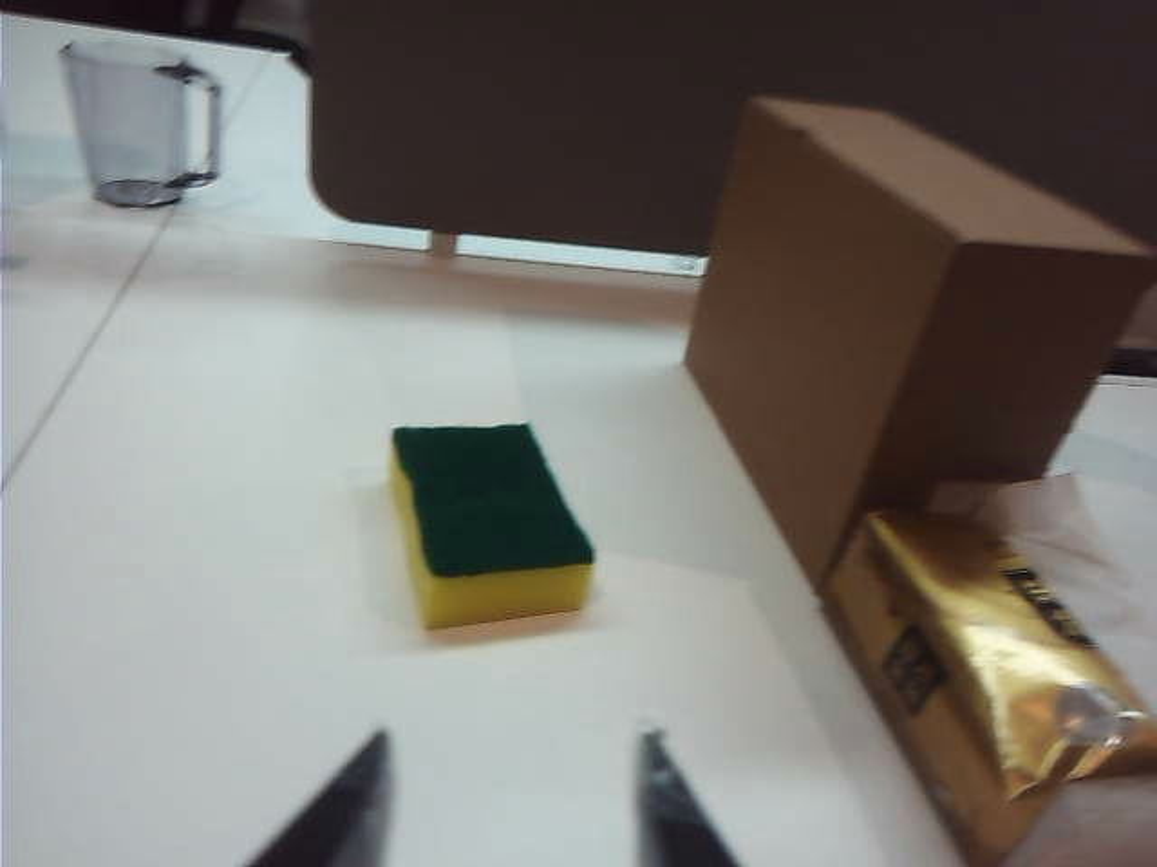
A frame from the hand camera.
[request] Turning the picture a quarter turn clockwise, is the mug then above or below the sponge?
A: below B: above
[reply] B
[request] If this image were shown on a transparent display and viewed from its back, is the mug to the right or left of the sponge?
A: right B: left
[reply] A
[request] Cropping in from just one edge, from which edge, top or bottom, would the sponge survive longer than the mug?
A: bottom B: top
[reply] B
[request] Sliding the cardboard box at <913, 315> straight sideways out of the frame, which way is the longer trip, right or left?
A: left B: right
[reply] A
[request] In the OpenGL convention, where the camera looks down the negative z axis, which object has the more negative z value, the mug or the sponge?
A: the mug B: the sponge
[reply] A
